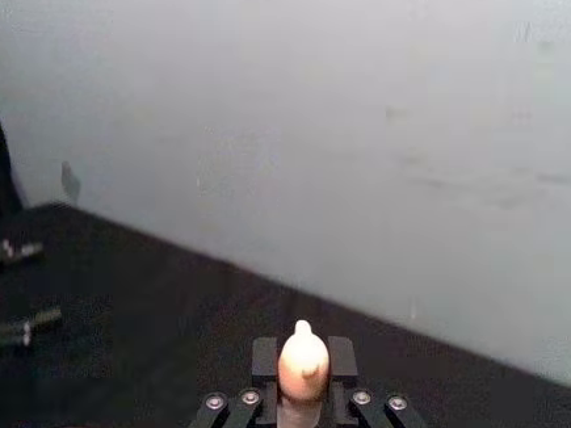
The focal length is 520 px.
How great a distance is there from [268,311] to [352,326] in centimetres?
9.3

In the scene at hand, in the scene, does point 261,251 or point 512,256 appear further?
point 261,251

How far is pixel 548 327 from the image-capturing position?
43.0 cm

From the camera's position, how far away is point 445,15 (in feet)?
1.21

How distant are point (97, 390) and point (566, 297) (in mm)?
416

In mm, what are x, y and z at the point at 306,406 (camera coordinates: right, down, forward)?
(6, 56, 153)

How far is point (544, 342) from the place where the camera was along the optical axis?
1.436 ft

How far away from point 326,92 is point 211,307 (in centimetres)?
27.1

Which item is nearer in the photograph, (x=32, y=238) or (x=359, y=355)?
(x=359, y=355)

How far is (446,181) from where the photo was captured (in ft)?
1.40

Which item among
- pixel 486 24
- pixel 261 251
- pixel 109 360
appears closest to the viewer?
pixel 486 24

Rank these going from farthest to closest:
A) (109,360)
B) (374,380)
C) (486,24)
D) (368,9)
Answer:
(109,360), (374,380), (368,9), (486,24)

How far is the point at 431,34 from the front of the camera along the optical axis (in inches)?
14.97

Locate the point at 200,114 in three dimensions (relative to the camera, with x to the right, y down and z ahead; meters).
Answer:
(-0.097, -0.113, 0.581)

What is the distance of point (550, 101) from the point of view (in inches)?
13.81

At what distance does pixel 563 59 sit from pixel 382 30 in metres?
0.13

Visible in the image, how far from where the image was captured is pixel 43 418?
0.46 m

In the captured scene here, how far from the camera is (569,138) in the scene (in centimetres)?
35.5

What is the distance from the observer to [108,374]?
50.5 centimetres

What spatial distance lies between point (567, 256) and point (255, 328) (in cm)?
29.7

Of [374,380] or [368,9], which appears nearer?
[368,9]

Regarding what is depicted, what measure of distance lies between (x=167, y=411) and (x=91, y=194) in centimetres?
47.1

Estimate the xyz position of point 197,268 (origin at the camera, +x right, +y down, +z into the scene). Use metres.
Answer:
(-0.111, 0.068, 0.654)
